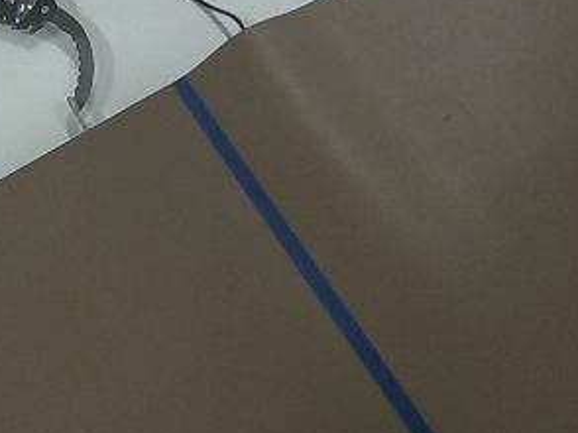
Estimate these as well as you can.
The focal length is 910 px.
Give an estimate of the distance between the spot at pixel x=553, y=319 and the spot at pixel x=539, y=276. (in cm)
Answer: 2.5 centimeters.
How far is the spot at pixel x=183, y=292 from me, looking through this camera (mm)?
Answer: 520 millimeters.
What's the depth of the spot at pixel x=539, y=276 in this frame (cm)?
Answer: 51.2 centimeters.
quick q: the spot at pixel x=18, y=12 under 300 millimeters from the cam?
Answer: No.
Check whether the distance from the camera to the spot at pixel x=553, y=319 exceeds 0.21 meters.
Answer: Yes.
